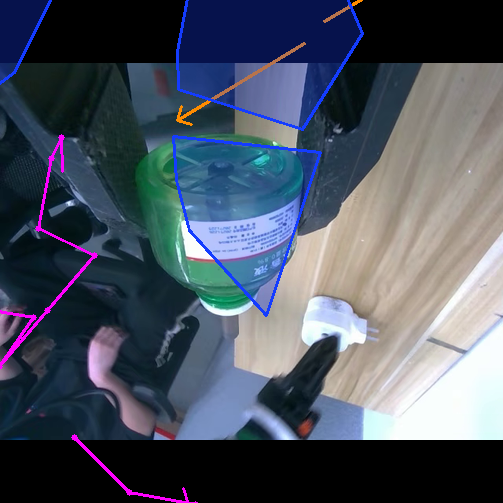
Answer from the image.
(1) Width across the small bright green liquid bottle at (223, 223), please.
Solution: About 3.8 centimetres.
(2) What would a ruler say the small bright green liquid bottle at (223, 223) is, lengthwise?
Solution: About 5.5 centimetres.
